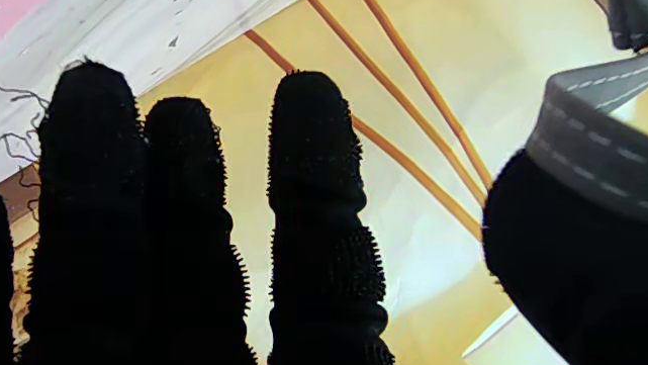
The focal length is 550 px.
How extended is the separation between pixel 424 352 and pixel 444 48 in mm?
337

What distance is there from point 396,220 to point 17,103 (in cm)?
38.9

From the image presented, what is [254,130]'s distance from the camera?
58.2 cm

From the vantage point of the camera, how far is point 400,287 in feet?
1.910

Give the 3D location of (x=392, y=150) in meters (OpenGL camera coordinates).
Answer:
(0.068, 0.035, -0.618)

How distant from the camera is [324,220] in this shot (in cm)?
9.4

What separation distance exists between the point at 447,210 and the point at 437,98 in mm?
127

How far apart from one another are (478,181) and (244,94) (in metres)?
0.264

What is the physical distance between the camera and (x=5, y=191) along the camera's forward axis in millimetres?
486

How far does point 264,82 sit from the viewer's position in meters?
0.602

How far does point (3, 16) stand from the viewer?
22.3 centimetres

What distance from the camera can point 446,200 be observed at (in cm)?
62.0

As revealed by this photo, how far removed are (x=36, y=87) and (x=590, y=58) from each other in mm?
640

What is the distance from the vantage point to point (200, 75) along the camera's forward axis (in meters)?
0.581

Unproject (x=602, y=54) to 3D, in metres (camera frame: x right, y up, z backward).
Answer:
(0.319, 0.153, -0.743)

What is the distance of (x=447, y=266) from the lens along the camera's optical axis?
60.4 centimetres

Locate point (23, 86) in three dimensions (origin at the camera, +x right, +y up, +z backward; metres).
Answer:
(-0.188, 0.061, -0.317)
